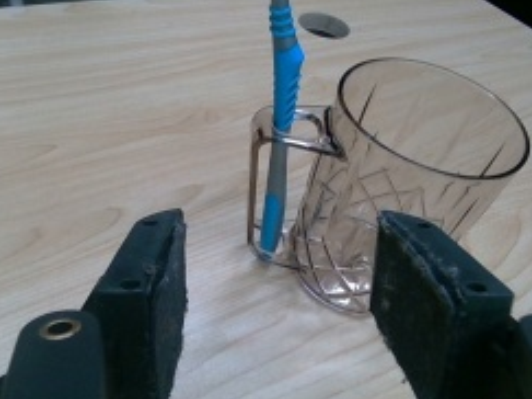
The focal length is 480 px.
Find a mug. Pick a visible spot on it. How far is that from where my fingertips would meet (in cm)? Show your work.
Where the fingertips would meet: at (277, 249), depth ≈ 11.2 cm
Mug: at (419, 145), depth ≈ 23.5 cm
Forward = object depth − fingertip depth = 23.5 − 11.2 = 12.3 cm
Right of the fingertips ≈ 8.2 cm
Down from the fingertips ≈ -4.4 cm
Distance = √(forward² + right² + down²) = √(12.3² + 8.2² + (-4.4)²) = 15.4 cm
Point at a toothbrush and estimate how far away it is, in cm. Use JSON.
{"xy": [287, 51], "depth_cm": 16.8}
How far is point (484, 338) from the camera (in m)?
0.072
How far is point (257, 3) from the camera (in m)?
0.454
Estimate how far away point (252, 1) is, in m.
0.454
